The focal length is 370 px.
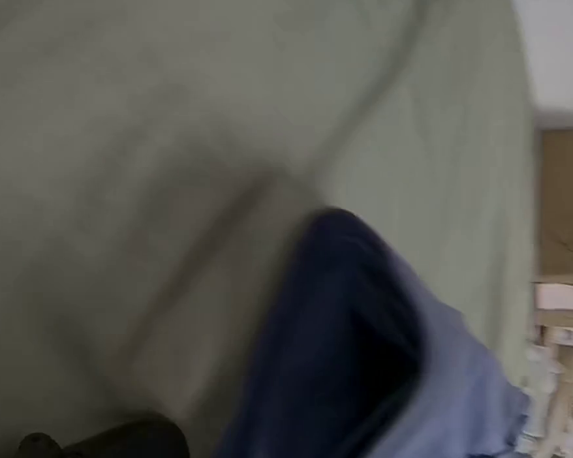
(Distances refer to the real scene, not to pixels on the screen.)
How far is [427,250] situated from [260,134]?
15.7cm

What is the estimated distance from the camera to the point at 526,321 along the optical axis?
0.78 meters

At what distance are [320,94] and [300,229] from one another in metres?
0.05

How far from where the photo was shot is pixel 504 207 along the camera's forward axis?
0.46m

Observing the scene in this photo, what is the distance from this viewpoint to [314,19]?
5.19 inches

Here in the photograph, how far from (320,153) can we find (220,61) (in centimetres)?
5.5

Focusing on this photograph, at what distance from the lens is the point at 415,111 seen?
0.684 ft

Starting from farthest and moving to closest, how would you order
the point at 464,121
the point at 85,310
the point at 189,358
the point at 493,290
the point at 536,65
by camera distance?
the point at 536,65
the point at 493,290
the point at 464,121
the point at 189,358
the point at 85,310

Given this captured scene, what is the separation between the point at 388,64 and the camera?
0.591 ft

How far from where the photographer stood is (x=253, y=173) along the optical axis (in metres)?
0.12

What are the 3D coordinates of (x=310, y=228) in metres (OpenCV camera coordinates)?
(0.009, 0.000, 0.135)

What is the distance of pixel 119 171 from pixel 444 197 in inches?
9.02

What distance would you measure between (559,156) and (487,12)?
902 millimetres

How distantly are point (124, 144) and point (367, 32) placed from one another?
5.15 inches

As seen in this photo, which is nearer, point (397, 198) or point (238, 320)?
point (238, 320)

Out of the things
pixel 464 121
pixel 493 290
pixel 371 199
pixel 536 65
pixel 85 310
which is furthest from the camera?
pixel 536 65

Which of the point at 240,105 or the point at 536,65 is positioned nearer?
the point at 240,105

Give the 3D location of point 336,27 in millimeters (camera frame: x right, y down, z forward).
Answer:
(16, -85, 143)

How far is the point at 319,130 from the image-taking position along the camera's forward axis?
14.1 centimetres

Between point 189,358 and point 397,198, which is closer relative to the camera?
point 189,358

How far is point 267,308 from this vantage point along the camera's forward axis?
0.12 meters

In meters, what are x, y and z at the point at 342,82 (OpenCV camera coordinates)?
(0.021, -0.062, 0.148)

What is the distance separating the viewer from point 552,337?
4.048ft
